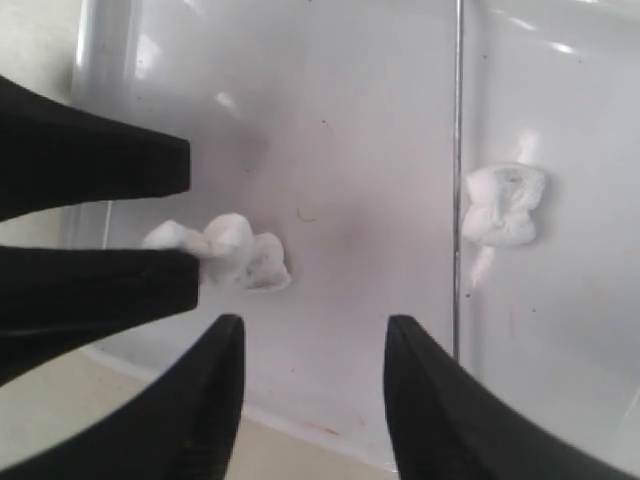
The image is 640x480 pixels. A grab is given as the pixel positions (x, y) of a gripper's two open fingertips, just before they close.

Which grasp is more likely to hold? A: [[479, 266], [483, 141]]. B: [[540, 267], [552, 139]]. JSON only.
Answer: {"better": "A", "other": "slips"}

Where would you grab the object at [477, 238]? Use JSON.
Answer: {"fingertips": [[493, 118], [501, 287]]}

